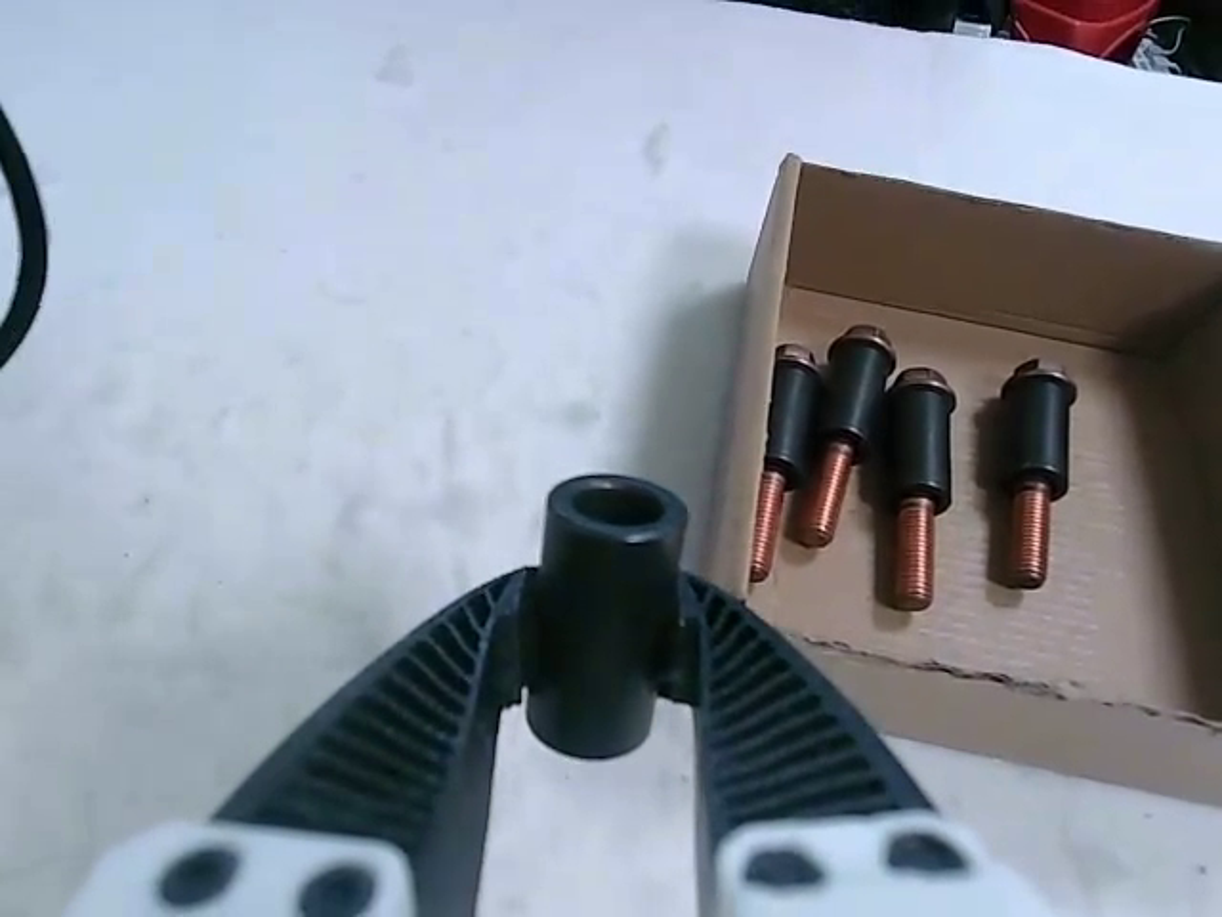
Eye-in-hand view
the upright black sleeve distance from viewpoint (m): 0.121
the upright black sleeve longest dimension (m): 0.043
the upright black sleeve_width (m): 0.023
